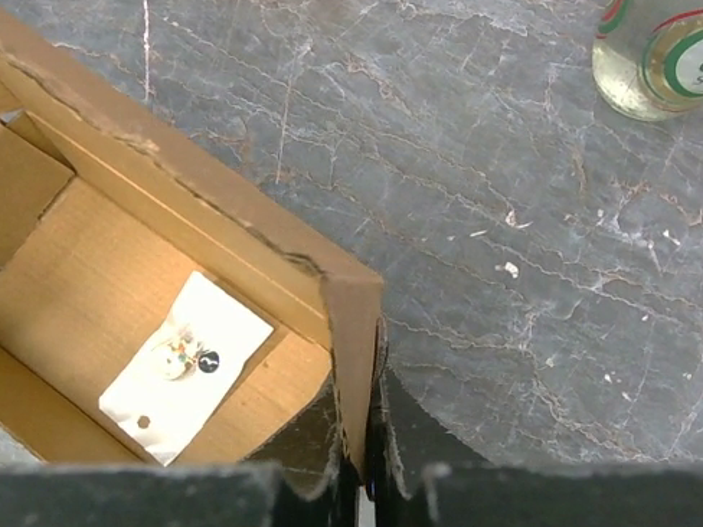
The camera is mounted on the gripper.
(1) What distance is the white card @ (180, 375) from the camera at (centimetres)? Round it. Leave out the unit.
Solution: 25
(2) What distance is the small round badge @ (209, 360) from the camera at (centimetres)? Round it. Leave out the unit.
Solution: 25
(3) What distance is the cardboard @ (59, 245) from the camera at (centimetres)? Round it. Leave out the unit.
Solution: 27
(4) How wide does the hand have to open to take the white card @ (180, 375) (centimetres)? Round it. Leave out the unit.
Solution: 4
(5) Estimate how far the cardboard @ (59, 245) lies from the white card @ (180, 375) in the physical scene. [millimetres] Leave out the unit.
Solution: 90
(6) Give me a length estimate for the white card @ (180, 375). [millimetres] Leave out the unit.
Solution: 76
